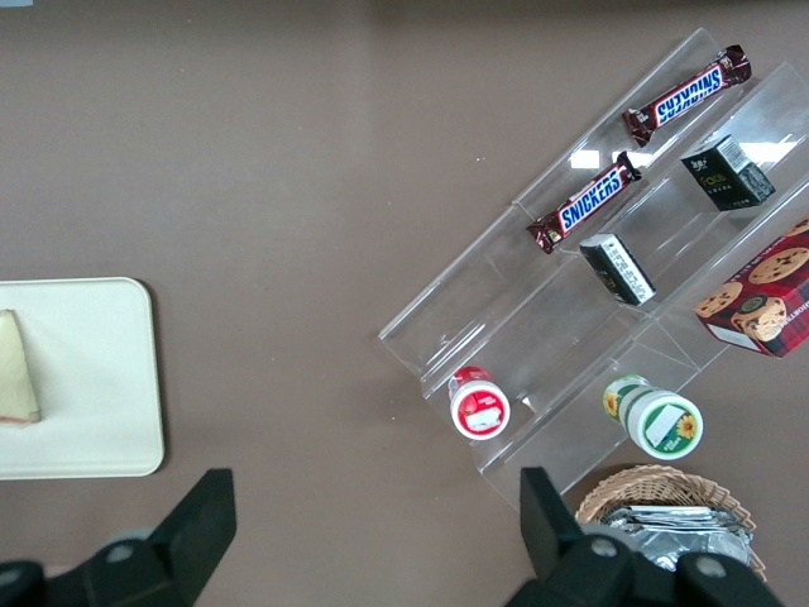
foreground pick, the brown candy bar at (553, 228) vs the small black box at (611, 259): The small black box.
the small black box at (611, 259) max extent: 7.8 cm.
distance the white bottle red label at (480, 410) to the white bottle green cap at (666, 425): 14.1 cm.
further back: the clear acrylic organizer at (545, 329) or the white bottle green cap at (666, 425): The clear acrylic organizer.
